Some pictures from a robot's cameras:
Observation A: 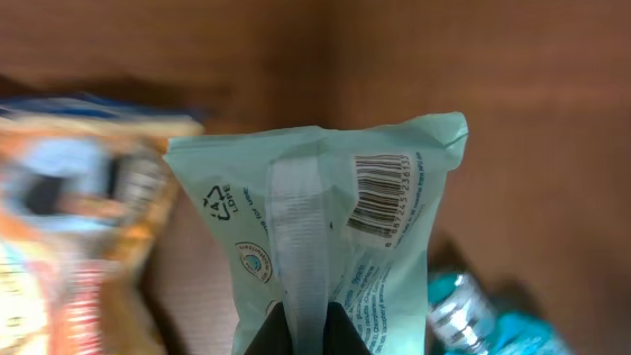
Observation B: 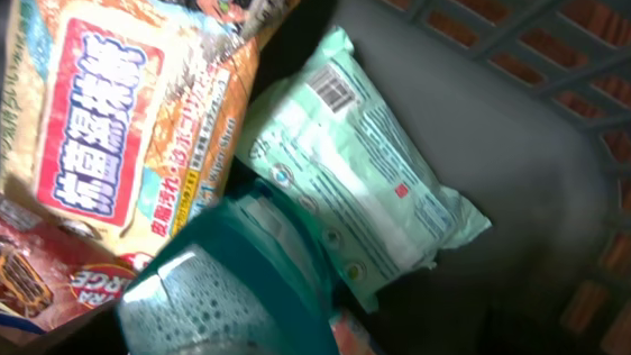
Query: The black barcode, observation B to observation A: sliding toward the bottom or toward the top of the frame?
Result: toward the bottom
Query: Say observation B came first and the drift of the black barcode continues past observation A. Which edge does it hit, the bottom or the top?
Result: the bottom
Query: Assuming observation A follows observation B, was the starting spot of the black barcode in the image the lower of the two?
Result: no
